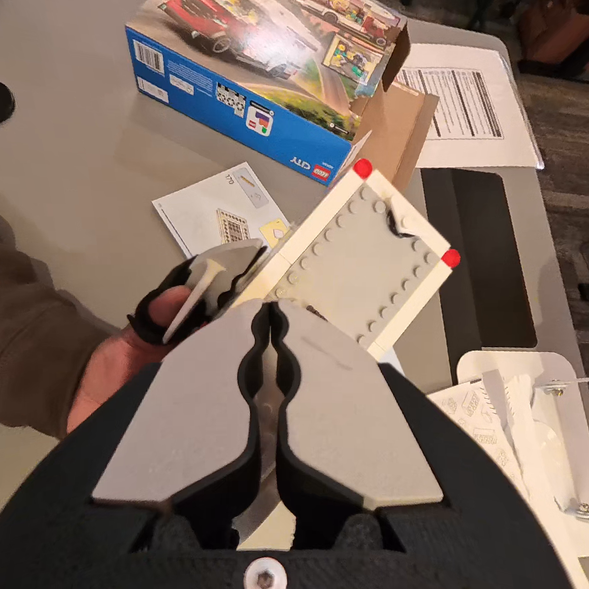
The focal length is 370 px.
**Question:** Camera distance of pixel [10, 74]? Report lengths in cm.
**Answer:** 42 cm.

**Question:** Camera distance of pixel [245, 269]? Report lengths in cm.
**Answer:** 19 cm.

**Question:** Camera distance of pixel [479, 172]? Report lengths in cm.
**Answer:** 56 cm.

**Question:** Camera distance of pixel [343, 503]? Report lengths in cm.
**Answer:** 6 cm.

